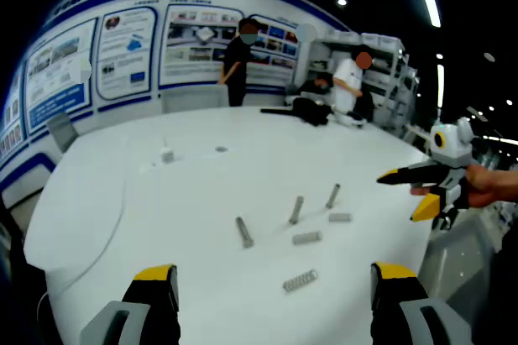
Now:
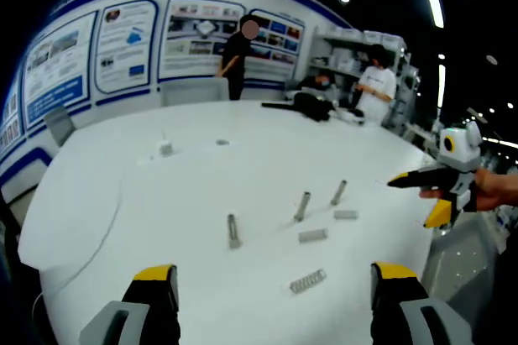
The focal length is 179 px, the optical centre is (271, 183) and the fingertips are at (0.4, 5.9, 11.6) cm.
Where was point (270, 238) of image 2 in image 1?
[266, 241]
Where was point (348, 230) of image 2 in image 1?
[343, 232]
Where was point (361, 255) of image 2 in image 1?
[355, 256]
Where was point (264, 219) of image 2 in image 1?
[260, 223]
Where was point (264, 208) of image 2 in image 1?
[260, 212]
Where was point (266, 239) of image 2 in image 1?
[262, 241]
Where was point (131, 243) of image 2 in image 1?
[135, 245]
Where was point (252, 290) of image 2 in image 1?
[248, 289]
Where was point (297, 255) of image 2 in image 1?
[292, 257]
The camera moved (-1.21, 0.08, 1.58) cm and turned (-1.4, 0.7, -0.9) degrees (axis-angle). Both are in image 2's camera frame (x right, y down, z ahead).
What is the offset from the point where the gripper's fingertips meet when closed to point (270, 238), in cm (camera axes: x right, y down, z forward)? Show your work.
Match in image 1: (266, 241)
Lens distortion: small
With the camera's turn undone = (266, 241) rotated by (1.4, -0.7, 0.9) degrees = (263, 236)
Shift in x = 263 − 270 = -7 px, too small to triangulate
Estimated depth ≈ 26.9 cm
Right of the camera ≈ -0.2 cm
Down from the camera ≈ 8.6 cm
Offset = (right, down, depth) − fingertips = (-0.2, 8.6, 26.9) − (0.4, 5.9, 11.6) = (-0.6, 2.7, 15.3) cm
Between the fingers? no
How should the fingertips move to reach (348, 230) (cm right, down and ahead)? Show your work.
Match in image 1: (343, 232)
Lens distortion: small
With the camera's turn undone = (343, 232) rotated by (1.4, -0.7, 0.9) degrees = (339, 228)
Shift in x = 339 − 348 = -9 px, too small to triangulate
Estimated depth ≈ 30.9 cm
Right of the camera ≈ 14.6 cm
Down from the camera ≈ 8.9 cm
Offset = (right, down, depth) − fingertips = (14.6, 8.9, 30.9) − (0.4, 5.9, 11.6) = (14.2, 3.0, 19.3) cm
Between the fingers? no
